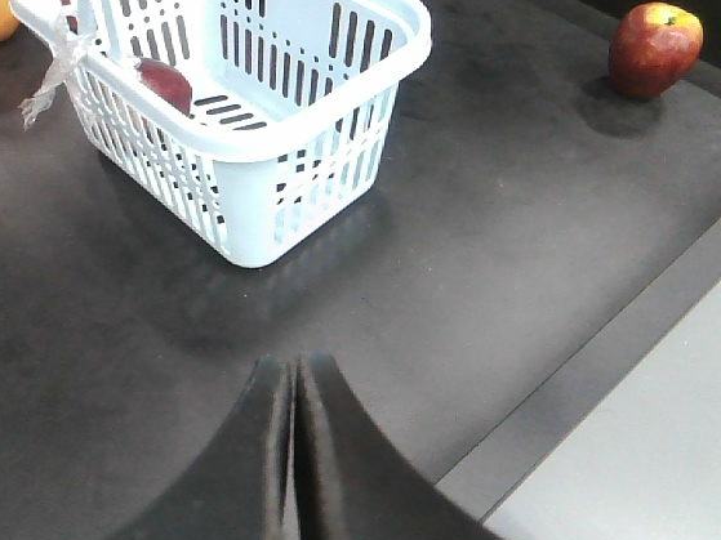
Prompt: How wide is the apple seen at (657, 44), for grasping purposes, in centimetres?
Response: 6.9 centimetres wide.

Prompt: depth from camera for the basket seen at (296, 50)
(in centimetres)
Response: Around 52.4 centimetres.

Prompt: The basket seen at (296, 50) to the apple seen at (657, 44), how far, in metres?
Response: They're about 0.311 metres apart.

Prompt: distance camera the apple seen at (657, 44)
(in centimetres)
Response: The depth is 54.7 centimetres.

